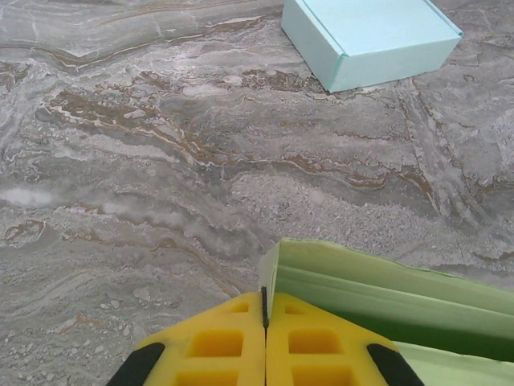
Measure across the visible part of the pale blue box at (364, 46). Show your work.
True size ≈ 16.4 cm
Opposite edges: (295, 46), (454, 46)
Size in the image = 454 - 295 = 159 px
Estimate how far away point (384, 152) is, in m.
0.275
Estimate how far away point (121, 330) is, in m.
0.177
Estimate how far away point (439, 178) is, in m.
0.270
